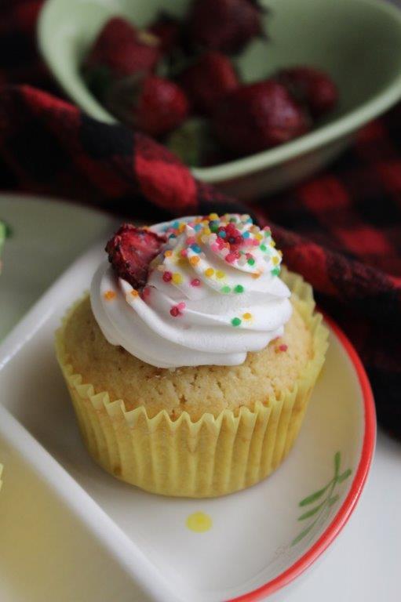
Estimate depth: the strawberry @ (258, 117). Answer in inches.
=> 15.8
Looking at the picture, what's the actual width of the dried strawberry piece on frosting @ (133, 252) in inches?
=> 0.6
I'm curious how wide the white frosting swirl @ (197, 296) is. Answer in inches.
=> 1.9
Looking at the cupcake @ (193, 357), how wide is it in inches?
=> 2.7
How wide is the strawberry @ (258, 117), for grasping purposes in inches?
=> 1.3
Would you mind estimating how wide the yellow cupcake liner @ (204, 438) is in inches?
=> 2.5
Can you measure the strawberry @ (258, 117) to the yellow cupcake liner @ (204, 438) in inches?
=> 5.8
